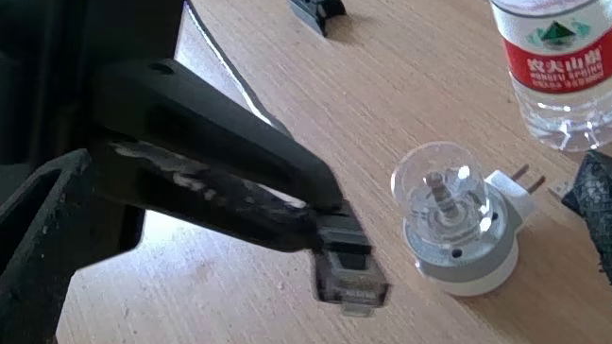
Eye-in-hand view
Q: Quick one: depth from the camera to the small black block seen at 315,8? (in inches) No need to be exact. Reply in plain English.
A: Relative to the camera, the small black block seen at 315,8 sits at a depth of 21 in.
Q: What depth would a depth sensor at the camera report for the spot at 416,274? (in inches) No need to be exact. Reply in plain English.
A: The distance from the camera to the spot at 416,274 comes out to 15 in.
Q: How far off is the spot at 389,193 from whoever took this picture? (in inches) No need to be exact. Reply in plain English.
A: The spot at 389,193 lies at roughly 16 in from the camera.
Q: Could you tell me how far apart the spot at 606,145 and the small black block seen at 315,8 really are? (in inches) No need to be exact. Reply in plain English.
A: The spot at 606,145 and the small black block seen at 315,8 are 10 in apart.
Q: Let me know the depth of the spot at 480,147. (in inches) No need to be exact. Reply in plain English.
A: The z-distance from the camera to the spot at 480,147 is 16 in.
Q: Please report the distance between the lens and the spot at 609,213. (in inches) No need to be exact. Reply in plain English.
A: The camera sees the spot at 609,213 at a depth of 4 in.
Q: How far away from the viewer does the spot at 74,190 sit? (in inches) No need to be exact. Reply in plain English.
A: The estimated depth of the spot at 74,190 from the camera is 4 in.
